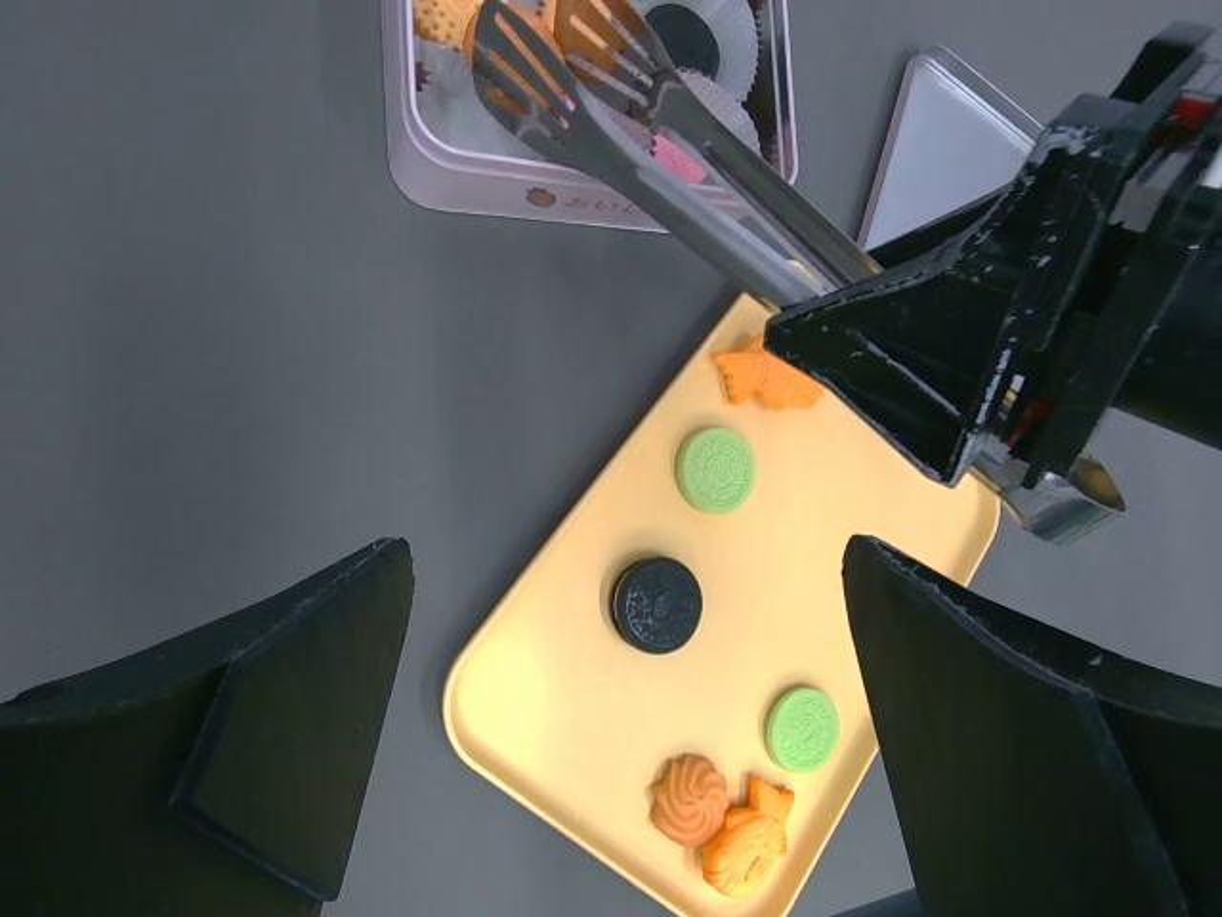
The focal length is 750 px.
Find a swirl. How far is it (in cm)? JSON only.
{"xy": [690, 793], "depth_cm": 35.5}
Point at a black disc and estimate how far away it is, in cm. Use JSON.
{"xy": [655, 600], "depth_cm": 35.4}
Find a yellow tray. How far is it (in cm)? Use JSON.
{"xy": [569, 717], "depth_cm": 34.5}
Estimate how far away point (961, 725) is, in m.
0.095
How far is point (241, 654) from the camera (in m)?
0.088
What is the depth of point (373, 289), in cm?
32.3
